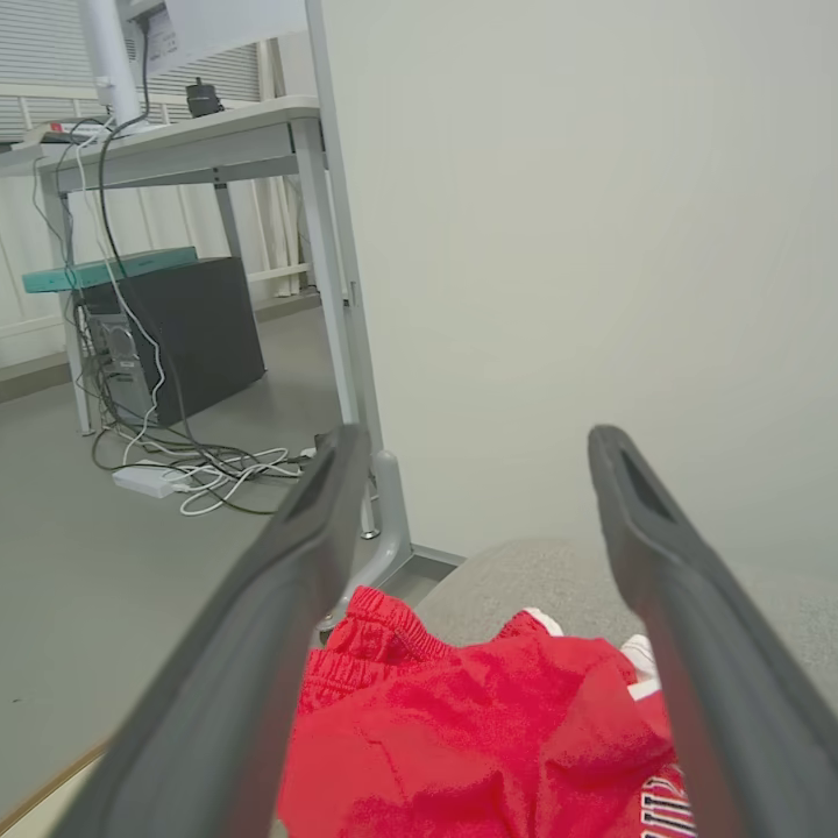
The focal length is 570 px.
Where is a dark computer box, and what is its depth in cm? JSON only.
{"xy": [189, 300], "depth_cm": 174.8}
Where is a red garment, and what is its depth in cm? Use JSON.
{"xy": [478, 740], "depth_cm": 24.8}
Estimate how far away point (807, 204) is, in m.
0.53
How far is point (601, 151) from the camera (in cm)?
60.2
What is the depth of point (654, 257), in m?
0.61
